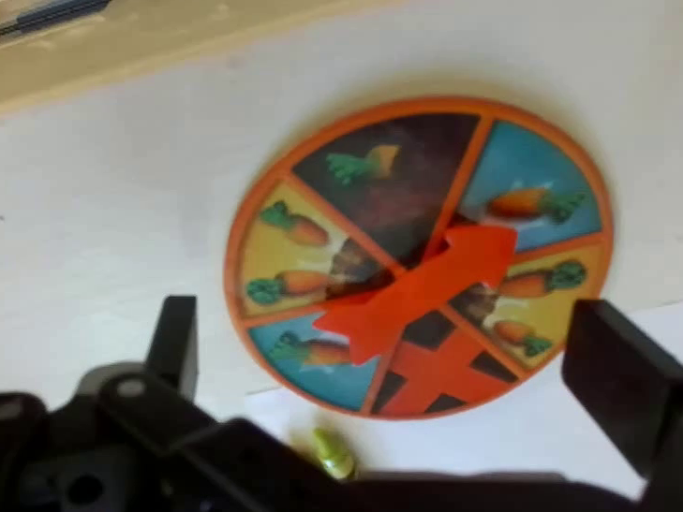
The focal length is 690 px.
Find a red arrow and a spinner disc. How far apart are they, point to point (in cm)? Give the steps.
Red arrow: at (422, 288), depth ≈ 17.3 cm
Spinner disc: at (406, 239), depth ≈ 16.7 cm
Gap across the image ≈ 1.4 cm
Depth gap = 17.3 - 16.7 = 0.6 cm
Total distance = √(gap across the image² + depth gap²) = √(1.4² + 0.6²) = 1.5 cm
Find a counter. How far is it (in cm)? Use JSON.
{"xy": [39, 218], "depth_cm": 16.5}
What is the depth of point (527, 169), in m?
0.157
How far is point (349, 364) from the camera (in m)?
0.188
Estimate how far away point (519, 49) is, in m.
0.144
